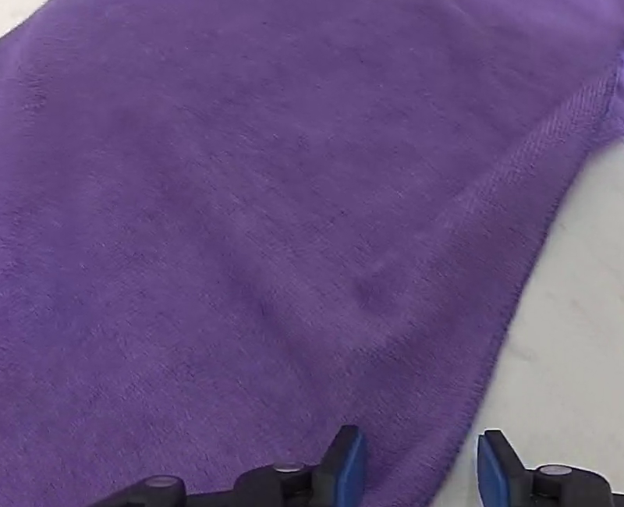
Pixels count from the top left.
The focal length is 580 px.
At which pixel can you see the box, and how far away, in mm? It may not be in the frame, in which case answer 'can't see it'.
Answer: can't see it
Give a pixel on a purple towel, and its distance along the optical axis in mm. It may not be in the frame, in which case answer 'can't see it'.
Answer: (223, 208), 202 mm
